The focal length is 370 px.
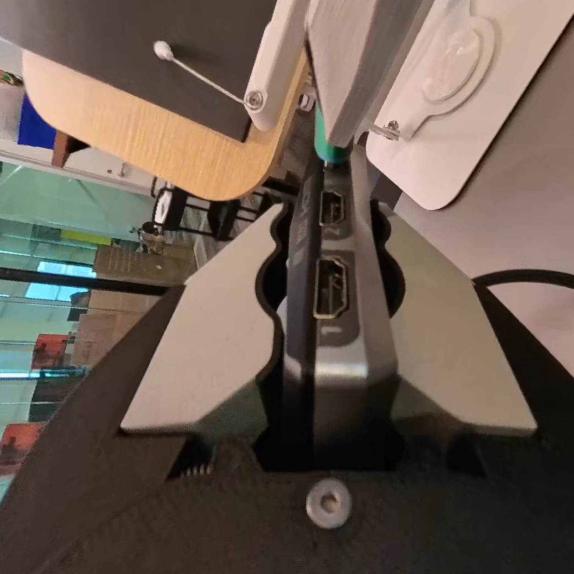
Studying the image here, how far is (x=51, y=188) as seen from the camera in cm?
486.1

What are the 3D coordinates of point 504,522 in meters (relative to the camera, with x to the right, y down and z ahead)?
(0.029, 0.030, 0.048)

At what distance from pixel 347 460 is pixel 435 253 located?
6.1 centimetres

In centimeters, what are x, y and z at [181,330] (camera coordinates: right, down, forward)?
(-2.2, 0.9, 8.6)

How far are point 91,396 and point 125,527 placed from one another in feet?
0.09

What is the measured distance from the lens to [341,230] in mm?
83

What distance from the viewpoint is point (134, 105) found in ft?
0.91

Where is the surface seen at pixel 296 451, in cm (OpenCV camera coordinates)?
(0.3, 2.8, 6.9)

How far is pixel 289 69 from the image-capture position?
216mm

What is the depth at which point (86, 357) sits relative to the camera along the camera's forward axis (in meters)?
3.35

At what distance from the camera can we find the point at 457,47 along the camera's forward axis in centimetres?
28.5

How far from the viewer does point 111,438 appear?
0.223ft

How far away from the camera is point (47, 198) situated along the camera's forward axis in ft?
16.17

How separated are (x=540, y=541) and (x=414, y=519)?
0.61 inches

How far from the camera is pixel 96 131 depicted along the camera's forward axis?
11.69 inches
